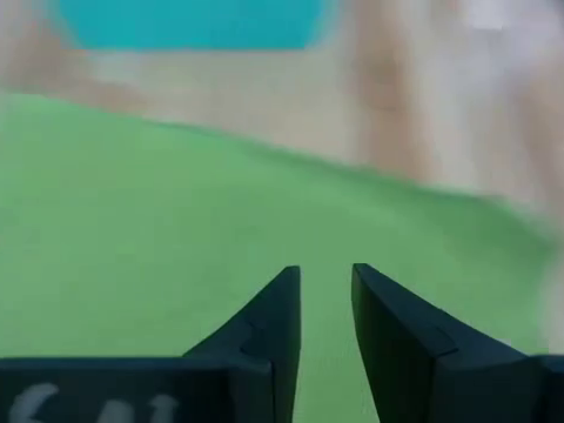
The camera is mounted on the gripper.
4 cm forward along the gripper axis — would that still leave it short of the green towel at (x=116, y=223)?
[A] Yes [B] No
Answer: A
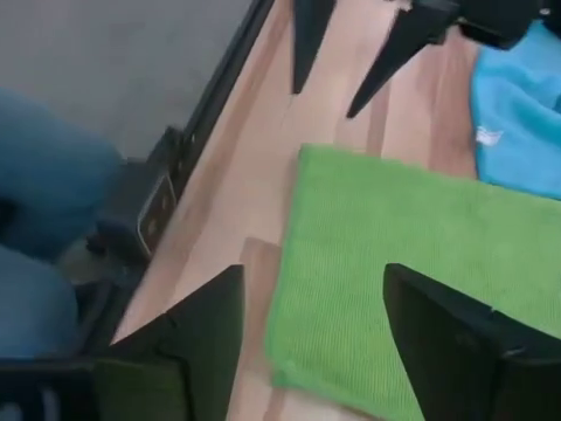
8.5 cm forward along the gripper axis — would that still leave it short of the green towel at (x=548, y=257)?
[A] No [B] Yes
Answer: B
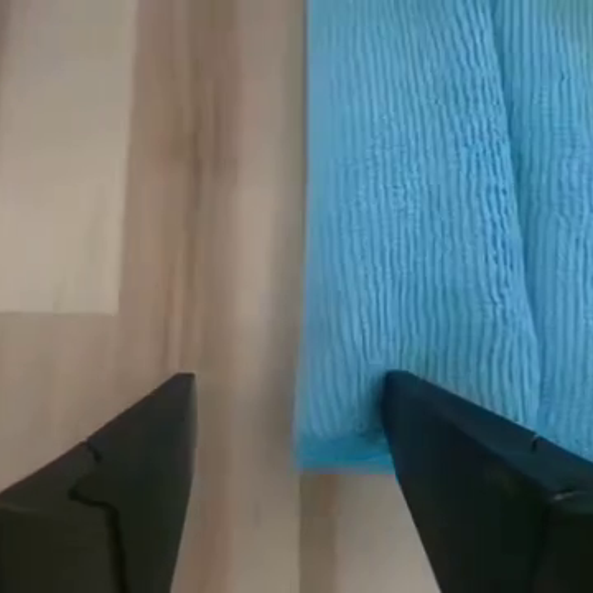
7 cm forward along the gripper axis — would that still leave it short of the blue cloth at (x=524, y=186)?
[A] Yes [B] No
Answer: B
